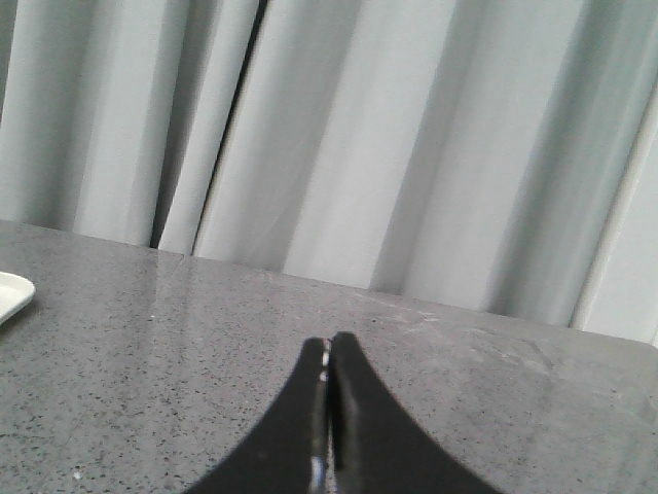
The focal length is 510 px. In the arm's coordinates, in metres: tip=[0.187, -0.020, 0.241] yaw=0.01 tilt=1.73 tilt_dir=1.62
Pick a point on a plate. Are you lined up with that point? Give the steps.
Plate: at (16, 290)
Where the gripper would land if lowered straight down: below the picture
Error right in the picture ≈ -0.240 m
Error up in the picture ≈ 0.284 m
Picture right, in the arm's axes = (cos(yaw), sin(yaw)) = (cos(0.01), sin(0.01)) = (1.000, 0.010)
Picture up, in the arm's axes = (-sin(yaw), cos(yaw)) = (-0.010, 1.000)
Move = error right × picture right + error up × picture up = -0.240 × (1.000, 0.010) + 0.284 × (-0.010, 1.000) = (-0.243, 0.282) m
Goal = tip + move = (0.187, -0.020) + (-0.243, 0.282) = (-0.056, 0.262) m
Distance to move = √((-0.243)² + 0.282²) = 0.372 m
Lined up (within 0.02 m)? 0.372 ≥ 0.02, so no
